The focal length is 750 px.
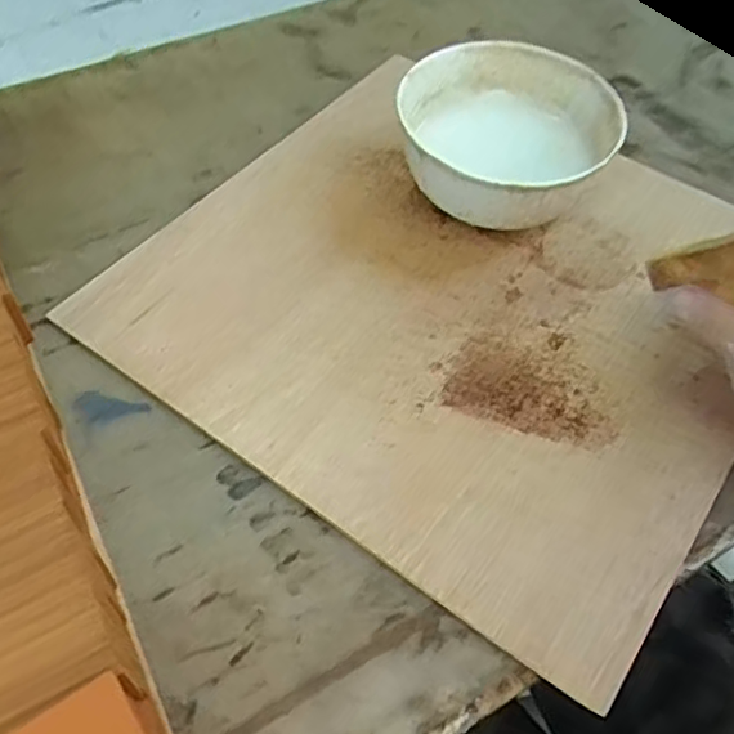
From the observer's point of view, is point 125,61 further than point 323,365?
Yes

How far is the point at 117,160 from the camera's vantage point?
1.916ft

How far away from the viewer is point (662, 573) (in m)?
0.407

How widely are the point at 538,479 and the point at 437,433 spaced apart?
0.066m

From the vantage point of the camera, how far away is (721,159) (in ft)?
2.010

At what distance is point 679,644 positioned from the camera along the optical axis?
1.673 ft

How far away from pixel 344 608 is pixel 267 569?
47 millimetres

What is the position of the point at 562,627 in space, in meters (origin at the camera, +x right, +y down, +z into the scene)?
(0.101, 0.135, 0.387)

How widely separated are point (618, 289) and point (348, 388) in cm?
21.0

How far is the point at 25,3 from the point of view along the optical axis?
724mm

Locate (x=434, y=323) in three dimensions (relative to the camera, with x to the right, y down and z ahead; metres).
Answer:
(0.046, -0.029, 0.504)

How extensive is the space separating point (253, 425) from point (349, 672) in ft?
0.499

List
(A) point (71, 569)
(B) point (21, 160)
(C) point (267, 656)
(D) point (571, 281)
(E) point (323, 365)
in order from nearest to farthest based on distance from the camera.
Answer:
(A) point (71, 569) → (C) point (267, 656) → (E) point (323, 365) → (D) point (571, 281) → (B) point (21, 160)

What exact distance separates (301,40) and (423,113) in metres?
0.206

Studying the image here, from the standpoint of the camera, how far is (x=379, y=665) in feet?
1.241

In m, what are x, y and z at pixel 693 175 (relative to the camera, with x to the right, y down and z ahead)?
(0.267, -0.156, 0.611)

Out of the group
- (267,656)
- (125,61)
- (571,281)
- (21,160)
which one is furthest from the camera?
(125,61)

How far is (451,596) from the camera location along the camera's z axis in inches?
15.52

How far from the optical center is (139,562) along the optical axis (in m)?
0.403

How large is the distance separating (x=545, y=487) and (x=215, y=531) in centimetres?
19.1

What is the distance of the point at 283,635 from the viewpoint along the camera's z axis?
1.255ft

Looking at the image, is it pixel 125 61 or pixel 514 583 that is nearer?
pixel 514 583

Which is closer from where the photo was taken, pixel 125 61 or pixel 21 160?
pixel 21 160
